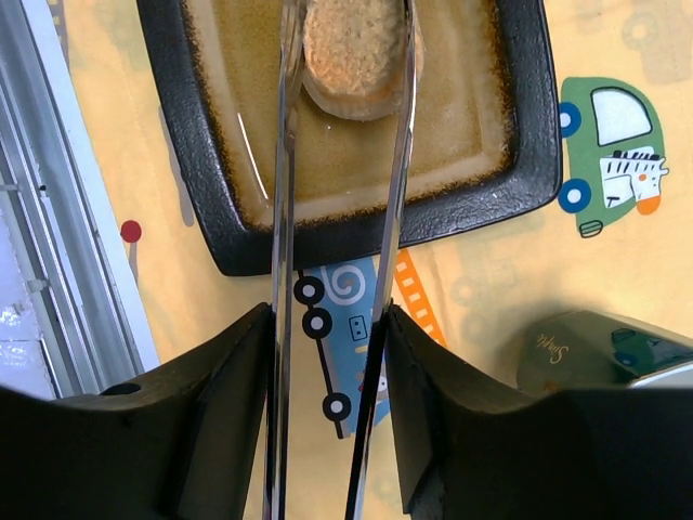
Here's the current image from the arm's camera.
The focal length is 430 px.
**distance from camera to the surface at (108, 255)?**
266 mm.

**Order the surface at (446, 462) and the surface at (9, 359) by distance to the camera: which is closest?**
The surface at (446, 462).

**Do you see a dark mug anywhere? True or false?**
True.

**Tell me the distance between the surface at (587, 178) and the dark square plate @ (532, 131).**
51 mm.

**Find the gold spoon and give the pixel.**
This image doesn't seem to have a gold spoon in it.

